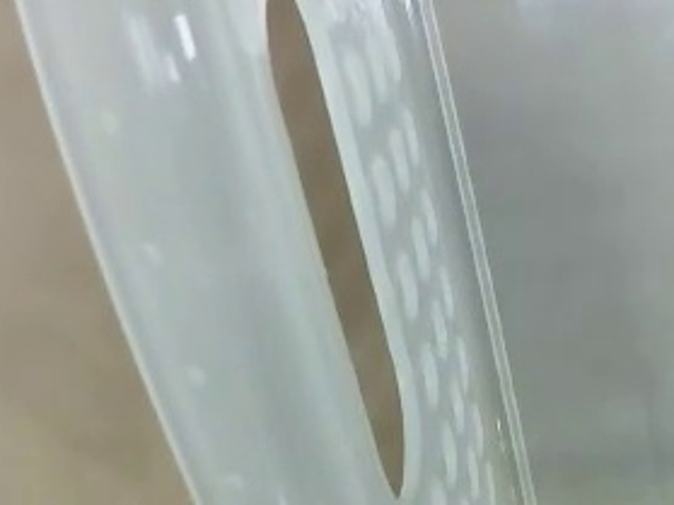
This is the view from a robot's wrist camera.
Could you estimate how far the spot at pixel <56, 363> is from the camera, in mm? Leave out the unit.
161
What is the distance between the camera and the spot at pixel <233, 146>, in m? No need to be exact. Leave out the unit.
0.06
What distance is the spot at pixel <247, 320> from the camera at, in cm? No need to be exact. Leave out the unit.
7
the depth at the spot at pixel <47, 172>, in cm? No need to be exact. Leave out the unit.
15
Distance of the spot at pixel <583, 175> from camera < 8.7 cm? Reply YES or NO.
NO
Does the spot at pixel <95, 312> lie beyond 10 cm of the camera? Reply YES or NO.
YES
